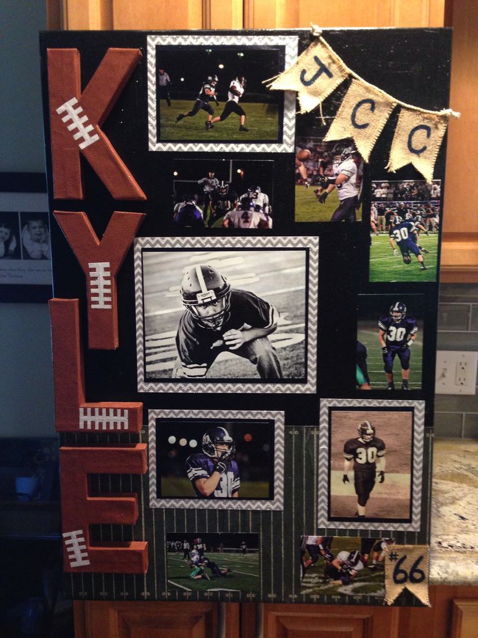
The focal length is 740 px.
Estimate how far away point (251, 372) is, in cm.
119.0
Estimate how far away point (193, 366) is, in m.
1.192
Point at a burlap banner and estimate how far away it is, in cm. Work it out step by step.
Pixel: (364, 109)
Edges: (293, 65), (437, 155)
Apparent size = √((437 - 293)² + (155 - 65)²) = 170 px
Real size ≈ 25.9 cm
Depth = focal length · real size / apparent size = 740 · 25.9 / 170 = 112.7 cm
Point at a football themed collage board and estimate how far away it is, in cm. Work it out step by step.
Pixel: (247, 309)
Edges: (243, 32), (247, 598)
Apparent size = √((247 - 243)² + (598 - 32)²) = 566 px
Real size ≈ 89.8 cm
Depth = focal length · real size / apparent size = 740 · 89.8 / 566 = 117.4 cm
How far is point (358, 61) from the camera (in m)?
1.120
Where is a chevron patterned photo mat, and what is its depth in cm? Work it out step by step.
Pixel: (238, 246)
Edges: (136, 308), (317, 316)
Apparent size = √((317 - 136)² + (316 - 308)²) = 181 px
Real size ≈ 28.9 cm
Depth = focal length · real size / apparent size = 740 · 28.9 / 181 = 118.2 cm
